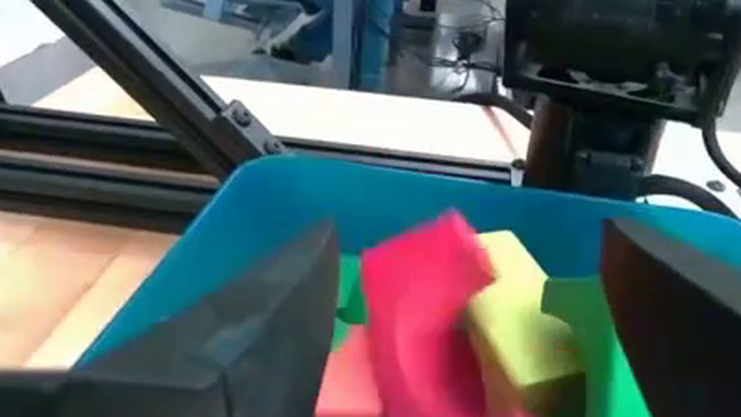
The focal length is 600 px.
What lateral offset separates the tray @ <241, 189> from the gripper's fingertips? Answer in a sentence.
The left-right offset of the tray @ <241, 189> with respect to the end effector is 6.8 cm to the left.

How far must the arm move sideways so the gripper is aligned with the green block @ <612, 373>? Answer in a sentence.
Relative to the jaws, the side-to-side position of the green block @ <612, 373> is 3.4 cm to the right.

gripper cam: up or down to line up with the pink-red block @ <436, 310>? Answer in a sentence.
In the camera picture, the jaws need to travel toward the pink-red block @ <436, 310> by going down.

Find how much the yellow block @ <528, 328> is above or below the end effector axis, per the wrist camera. Answer in a sentence.
The gripper-frame vertical offset from the gripper line to the yellow block @ <528, 328> comes out to 3.6 cm down.

Should you shift left or right to be lined up with the yellow block @ <528, 328>? Answer in a sentence.
Compared with the jaws, the yellow block @ <528, 328> is off to the right.

